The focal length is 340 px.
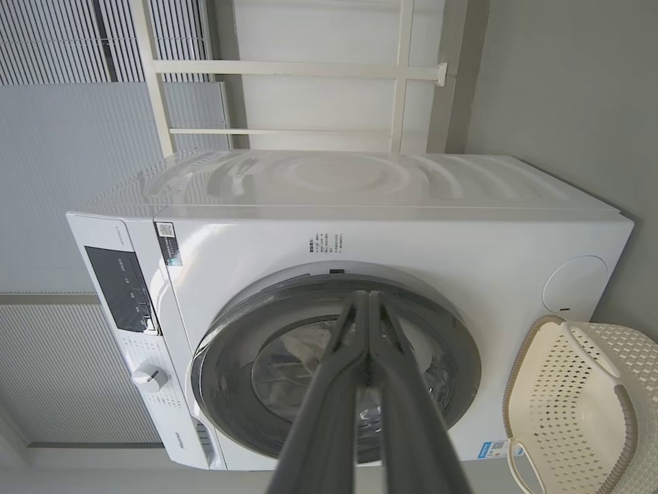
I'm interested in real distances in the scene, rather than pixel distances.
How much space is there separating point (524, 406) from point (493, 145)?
66.2cm

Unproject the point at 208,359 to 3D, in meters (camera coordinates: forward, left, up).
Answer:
(0.498, 0.171, -0.162)

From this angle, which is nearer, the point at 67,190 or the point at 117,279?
the point at 117,279

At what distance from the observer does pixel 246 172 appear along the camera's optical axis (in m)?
0.605

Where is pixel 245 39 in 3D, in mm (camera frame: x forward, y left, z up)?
(1086, 263, 661)

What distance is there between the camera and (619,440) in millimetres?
488

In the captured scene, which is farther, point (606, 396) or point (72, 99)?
point (72, 99)

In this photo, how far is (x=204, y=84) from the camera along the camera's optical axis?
3.504ft

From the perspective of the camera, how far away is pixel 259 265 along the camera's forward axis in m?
0.470

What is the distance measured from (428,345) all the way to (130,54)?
1.149 m

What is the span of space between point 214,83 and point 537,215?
3.291ft

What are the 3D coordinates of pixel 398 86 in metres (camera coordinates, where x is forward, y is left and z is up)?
(1.059, -0.224, 0.512)

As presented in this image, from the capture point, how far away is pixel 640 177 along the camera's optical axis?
438mm

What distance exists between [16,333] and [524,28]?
2.172 metres

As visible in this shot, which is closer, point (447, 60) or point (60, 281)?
point (447, 60)

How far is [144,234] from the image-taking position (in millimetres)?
455

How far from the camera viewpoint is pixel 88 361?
160.9 centimetres

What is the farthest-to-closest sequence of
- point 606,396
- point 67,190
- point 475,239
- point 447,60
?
point 67,190
point 447,60
point 606,396
point 475,239

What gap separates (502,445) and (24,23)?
165.9 cm

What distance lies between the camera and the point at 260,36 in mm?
1080

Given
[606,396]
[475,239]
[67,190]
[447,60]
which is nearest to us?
[475,239]

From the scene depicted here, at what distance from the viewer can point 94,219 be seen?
1.481 ft

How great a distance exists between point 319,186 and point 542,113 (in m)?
0.529
